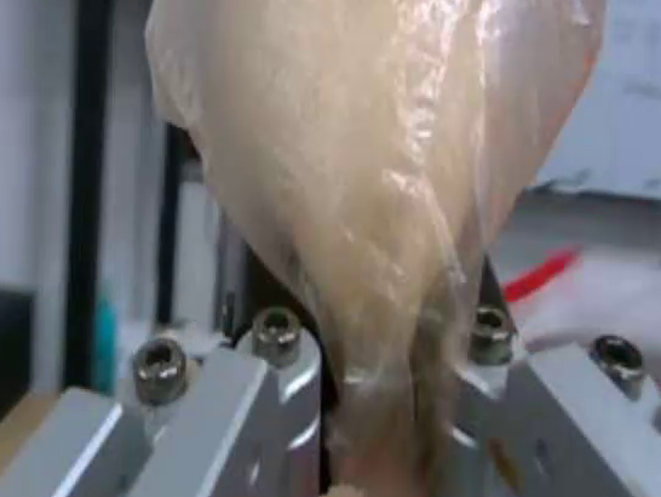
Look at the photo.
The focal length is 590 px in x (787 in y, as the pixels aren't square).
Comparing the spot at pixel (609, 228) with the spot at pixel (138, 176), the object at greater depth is the spot at pixel (609, 228).
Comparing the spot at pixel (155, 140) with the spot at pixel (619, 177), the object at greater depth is the spot at pixel (619, 177).
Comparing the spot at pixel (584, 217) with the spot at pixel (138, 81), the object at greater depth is the spot at pixel (584, 217).
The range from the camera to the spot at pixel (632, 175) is 2.8 m.
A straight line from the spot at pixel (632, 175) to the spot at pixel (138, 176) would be 2.4 m long.
